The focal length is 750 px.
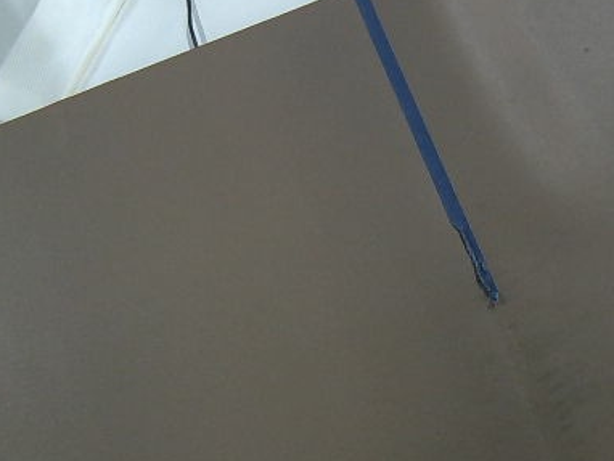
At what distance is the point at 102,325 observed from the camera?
49.2 centimetres

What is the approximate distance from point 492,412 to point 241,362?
155mm

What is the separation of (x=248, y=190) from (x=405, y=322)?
140mm

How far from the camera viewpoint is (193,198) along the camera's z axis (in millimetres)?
512

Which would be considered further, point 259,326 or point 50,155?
point 50,155

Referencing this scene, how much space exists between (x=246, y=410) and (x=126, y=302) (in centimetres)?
11.1

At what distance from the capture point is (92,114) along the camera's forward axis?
0.555m

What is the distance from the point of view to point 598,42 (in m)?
0.492

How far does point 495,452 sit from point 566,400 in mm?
50

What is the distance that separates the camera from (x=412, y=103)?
50.4 centimetres

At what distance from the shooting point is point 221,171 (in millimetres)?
515

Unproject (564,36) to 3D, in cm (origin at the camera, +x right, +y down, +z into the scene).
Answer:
(17.1, -12.9, 49.9)

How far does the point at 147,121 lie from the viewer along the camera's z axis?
54.3 centimetres

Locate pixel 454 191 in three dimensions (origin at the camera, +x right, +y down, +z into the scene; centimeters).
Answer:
(9.3, -2.4, 47.4)

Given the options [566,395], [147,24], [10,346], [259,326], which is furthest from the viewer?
[147,24]

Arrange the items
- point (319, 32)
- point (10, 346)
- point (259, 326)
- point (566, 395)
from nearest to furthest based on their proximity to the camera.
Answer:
point (566, 395), point (259, 326), point (10, 346), point (319, 32)

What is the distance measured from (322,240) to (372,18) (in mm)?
167

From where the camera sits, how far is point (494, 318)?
43.8 centimetres

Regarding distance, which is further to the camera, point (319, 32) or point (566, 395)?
point (319, 32)

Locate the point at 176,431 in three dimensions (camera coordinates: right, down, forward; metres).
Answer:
(-0.080, 0.123, 0.454)

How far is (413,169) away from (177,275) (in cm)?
16.9

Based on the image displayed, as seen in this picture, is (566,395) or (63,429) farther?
(63,429)

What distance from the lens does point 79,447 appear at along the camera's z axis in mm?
463
